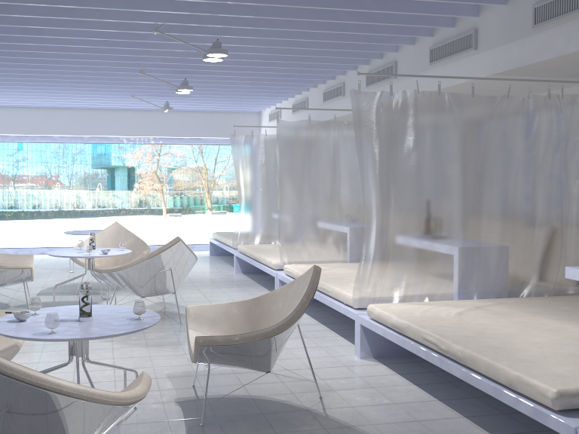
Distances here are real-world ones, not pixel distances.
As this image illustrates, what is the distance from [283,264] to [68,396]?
15.6 ft

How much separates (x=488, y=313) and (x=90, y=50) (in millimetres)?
4345

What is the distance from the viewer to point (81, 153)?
500 inches

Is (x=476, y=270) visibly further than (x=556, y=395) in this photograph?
Yes

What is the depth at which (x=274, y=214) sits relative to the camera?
9100 millimetres

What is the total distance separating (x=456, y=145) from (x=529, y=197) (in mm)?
741

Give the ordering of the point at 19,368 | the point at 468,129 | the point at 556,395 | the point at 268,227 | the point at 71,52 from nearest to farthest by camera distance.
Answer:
the point at 19,368 → the point at 556,395 → the point at 468,129 → the point at 71,52 → the point at 268,227

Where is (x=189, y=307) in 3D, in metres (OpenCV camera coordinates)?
(-0.61, 0.55, 4.04)

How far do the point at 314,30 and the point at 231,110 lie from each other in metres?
6.32

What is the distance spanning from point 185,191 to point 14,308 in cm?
711

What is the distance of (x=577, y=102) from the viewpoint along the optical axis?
512cm

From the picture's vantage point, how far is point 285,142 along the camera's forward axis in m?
6.77

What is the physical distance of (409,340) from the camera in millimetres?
3944

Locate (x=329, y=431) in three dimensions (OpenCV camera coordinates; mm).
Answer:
(193, 1054, 3310)

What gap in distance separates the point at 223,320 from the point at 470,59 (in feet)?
9.21

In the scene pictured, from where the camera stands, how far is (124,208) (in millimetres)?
12976

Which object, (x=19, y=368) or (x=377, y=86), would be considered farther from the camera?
(x=377, y=86)

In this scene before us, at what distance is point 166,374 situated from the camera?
422 cm

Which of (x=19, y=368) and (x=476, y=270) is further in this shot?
(x=476, y=270)

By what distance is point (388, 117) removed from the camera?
4.71 m

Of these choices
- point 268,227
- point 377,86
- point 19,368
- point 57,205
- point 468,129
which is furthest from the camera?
point 57,205

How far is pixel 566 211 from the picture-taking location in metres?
5.19

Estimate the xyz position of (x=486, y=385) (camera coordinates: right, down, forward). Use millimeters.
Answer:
(911, 780, 3161)
